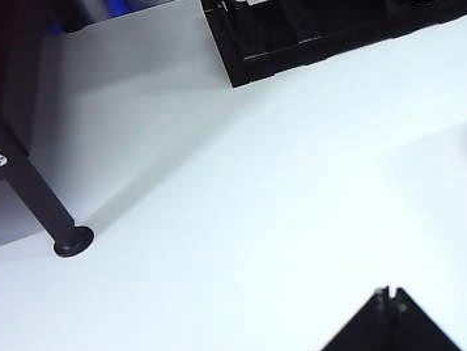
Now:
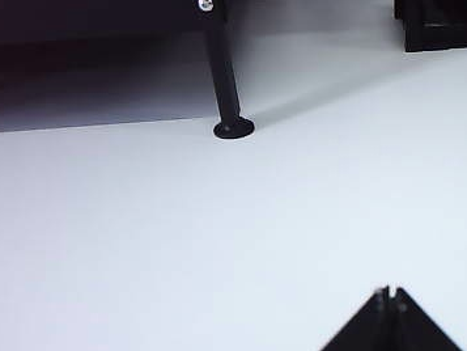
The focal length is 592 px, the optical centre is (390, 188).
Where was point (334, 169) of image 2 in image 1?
[179, 269]
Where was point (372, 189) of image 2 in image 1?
[217, 286]
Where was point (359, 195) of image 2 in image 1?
[205, 298]
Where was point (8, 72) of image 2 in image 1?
out of view
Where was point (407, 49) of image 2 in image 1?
[232, 84]
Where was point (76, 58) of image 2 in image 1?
out of view
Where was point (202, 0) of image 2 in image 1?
out of view
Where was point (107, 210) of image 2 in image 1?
out of view
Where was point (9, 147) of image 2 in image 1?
out of view
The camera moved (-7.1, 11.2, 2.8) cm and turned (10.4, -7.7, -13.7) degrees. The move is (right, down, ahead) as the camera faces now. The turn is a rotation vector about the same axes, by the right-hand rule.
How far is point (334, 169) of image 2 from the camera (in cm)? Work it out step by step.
Same point in image 1: (179, 269)
Lens distortion: small
Corrected for the turn = (179, 269) rotated by (-10.4, 7.7, 13.7) degrees = (233, 332)
Shift in y = 332 − 169 = 163 px
Pixels from centre = 332 − 188 = 144 px
Depth = (focal length × move down − pixels from centre × move ahead) / shift = (592 × 11.2 − 144 × 2.8) / 163 = (6630.4 − 403.2) / 163 = 6227.2 / 163 = 38.2 cm
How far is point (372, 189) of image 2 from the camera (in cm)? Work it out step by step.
Same point in image 1: (217, 286)
Lens distortion: small
Corrected for the turn = (217, 286) rotated by (-10.4, 7.7, 13.7) degrees = (264, 359)
Shift in y = 359 − 189 = 170 px
Pixels from centre = 359 − 188 = 171 px
Depth = (focal length × move down − pixels from centre × move ahead) / shift = (592 × 11.2 − 171 × 2.8) / 170 = (6630.4 − 478.8) / 170 = 6151.6 / 170 = 36.2 cm
